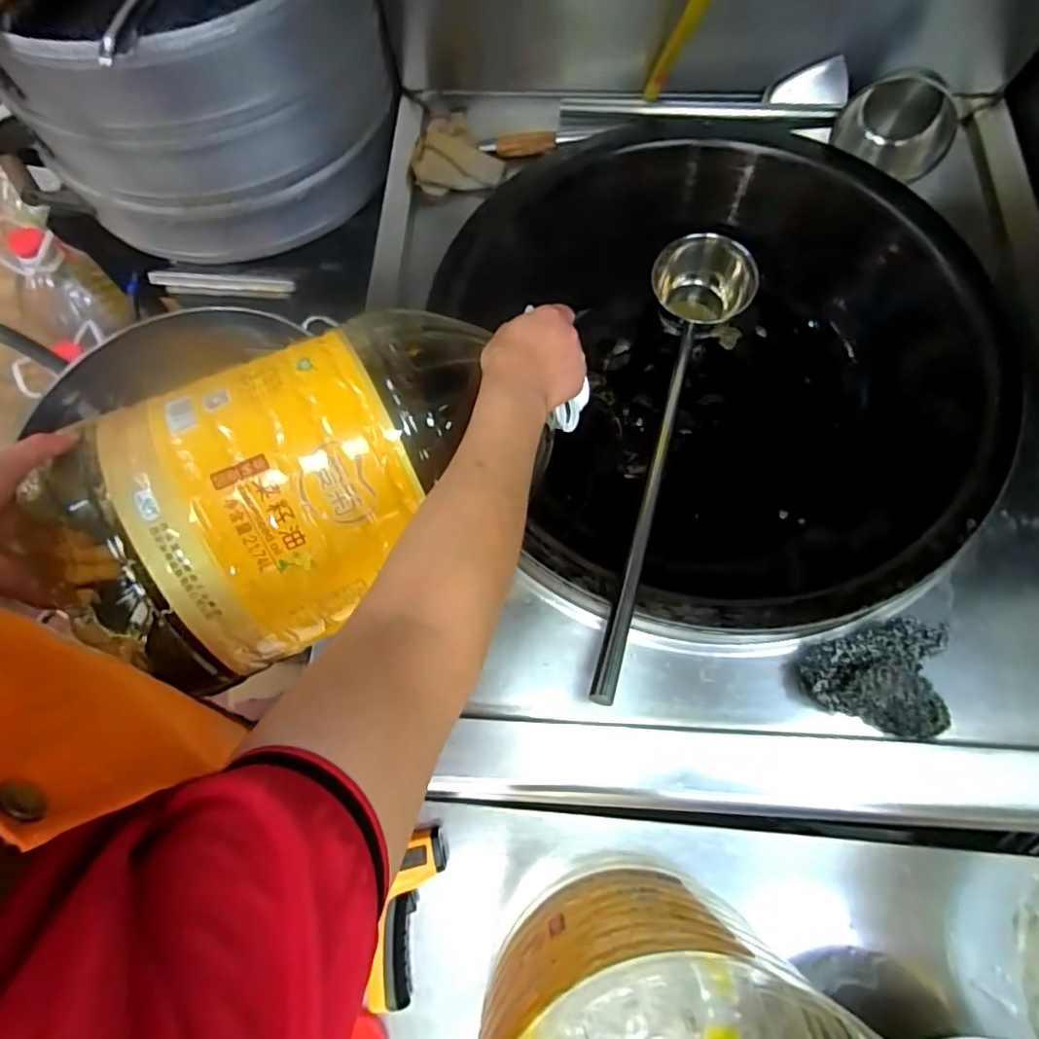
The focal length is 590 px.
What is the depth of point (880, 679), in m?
0.63
